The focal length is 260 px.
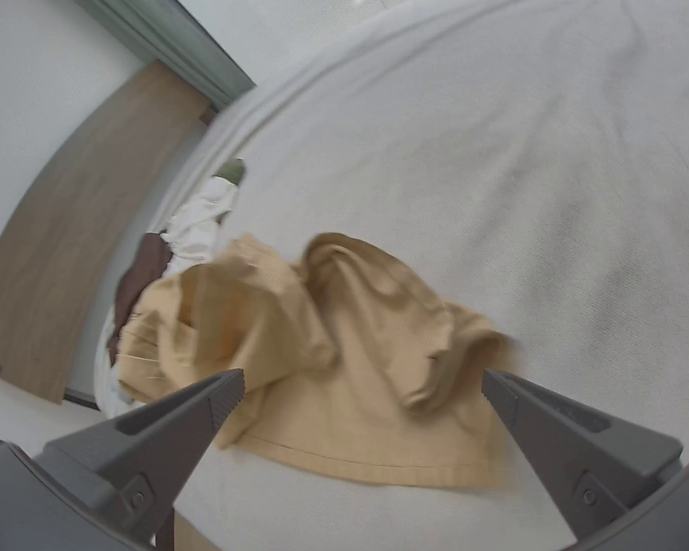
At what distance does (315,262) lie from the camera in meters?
0.221

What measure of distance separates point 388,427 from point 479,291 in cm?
11.5

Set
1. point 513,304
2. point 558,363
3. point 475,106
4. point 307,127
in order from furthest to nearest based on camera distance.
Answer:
point 307,127 → point 475,106 → point 513,304 → point 558,363

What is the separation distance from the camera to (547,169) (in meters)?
0.161

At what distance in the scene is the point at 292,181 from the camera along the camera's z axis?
1.234ft

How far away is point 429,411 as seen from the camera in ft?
0.504

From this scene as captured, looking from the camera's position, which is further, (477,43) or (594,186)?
(477,43)

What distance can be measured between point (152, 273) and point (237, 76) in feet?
3.658

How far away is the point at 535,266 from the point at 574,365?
70 mm

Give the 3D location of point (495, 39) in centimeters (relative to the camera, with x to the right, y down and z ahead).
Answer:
(23.3, -36.0, 25.8)

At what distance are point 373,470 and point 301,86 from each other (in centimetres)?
77.3

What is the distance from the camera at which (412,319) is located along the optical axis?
0.180 meters

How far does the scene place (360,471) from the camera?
0.535ft

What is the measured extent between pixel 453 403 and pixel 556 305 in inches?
3.54

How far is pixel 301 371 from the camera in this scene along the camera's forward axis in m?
0.222

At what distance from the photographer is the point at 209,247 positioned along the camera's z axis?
16.49 inches

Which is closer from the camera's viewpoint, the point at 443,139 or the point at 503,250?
the point at 503,250

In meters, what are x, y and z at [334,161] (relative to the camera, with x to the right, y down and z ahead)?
(-0.015, -0.158, 0.337)

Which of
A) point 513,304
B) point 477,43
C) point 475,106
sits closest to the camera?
point 513,304

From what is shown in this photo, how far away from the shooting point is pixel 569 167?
15.0 cm

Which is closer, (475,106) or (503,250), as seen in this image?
(503,250)

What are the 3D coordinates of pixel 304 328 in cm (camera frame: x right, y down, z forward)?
(-3.1, 4.0, 19.7)

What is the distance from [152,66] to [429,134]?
148.3 centimetres
